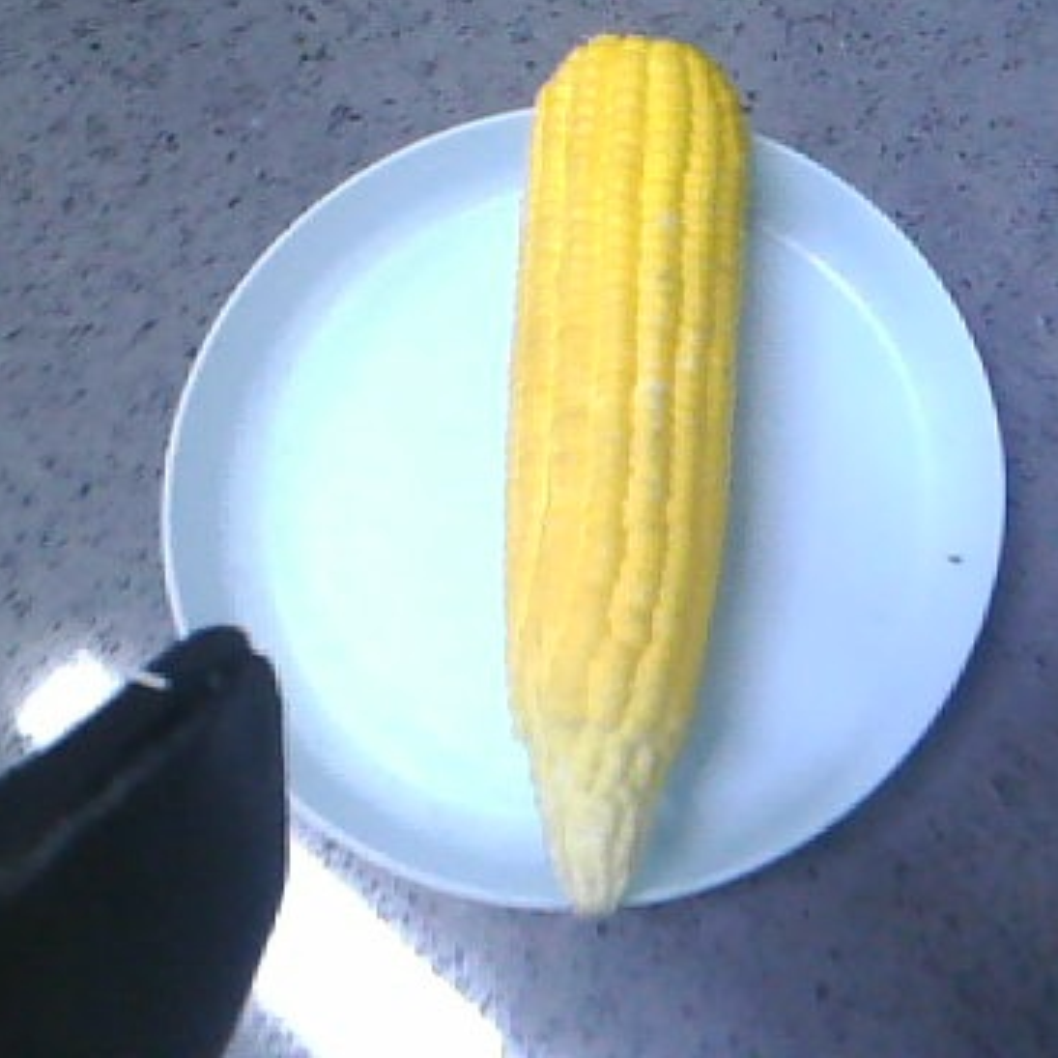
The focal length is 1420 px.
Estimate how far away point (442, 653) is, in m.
0.317
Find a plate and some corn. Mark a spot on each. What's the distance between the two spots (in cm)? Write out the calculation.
Plate: at (331, 485), depth: about 33.0 cm
Corn: at (630, 276), depth: about 29.1 cm
Gap in the image plane: about 8.5 cm
Depth gap = 33.0 - 29.1 = 3.9 cm
Distance = sqrt(gap in the image plane^2 + depth gap^2) = sqrt(8.5^2 + 3.9^2) = 9.4 cm
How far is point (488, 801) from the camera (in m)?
0.303
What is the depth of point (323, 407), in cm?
33.5
